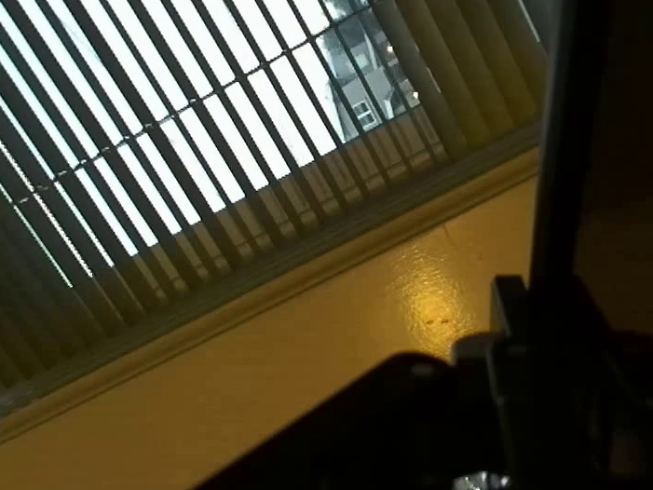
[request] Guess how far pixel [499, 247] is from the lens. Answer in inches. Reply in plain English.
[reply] The camera sees pixel [499, 247] at a depth of 18.9 in.
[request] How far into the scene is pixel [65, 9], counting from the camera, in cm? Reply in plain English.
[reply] In this image, the depth of pixel [65, 9] is roughly 50.7 cm.
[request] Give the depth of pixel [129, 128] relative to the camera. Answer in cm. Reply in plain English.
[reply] The distance from the camera to pixel [129, 128] is 52.6 cm.
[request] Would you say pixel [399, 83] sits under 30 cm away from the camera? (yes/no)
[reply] No
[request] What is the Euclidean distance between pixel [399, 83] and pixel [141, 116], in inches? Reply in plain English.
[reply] Between pixel [399, 83] and pixel [141, 116], the distance is 7.5 in.
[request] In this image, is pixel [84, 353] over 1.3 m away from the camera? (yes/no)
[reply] No
